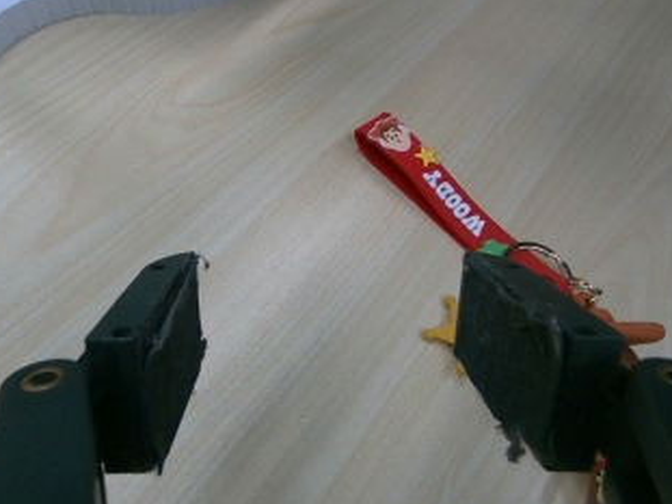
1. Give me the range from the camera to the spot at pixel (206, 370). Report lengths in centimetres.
About 15.2 centimetres from the camera.
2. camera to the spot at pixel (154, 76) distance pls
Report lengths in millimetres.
Roughly 215 millimetres.
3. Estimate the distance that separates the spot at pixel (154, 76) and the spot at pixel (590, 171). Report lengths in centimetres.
That's roughly 20.5 centimetres.
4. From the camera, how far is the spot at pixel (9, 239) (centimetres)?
Estimated at 16.5 centimetres.
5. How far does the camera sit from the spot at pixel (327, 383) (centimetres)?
Roughly 15.6 centimetres.
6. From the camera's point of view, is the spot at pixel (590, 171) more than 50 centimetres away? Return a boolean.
False
